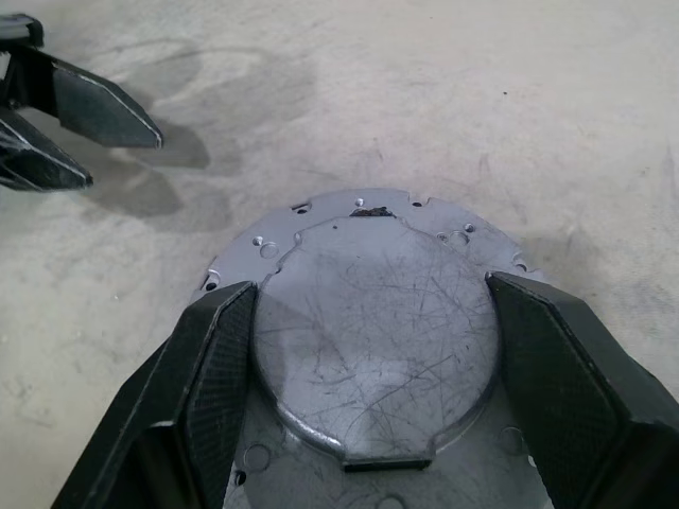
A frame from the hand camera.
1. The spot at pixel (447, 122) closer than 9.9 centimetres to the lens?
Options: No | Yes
No
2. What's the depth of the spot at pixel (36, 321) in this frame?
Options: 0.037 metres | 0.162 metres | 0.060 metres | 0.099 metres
0.162 metres
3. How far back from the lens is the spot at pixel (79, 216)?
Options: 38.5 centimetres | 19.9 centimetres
19.9 centimetres
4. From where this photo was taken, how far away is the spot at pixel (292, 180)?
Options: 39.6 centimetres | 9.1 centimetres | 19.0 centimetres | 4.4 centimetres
19.0 centimetres
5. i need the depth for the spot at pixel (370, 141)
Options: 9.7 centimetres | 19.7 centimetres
19.7 centimetres
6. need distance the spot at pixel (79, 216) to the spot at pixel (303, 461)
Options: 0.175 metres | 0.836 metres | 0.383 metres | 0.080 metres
0.175 metres
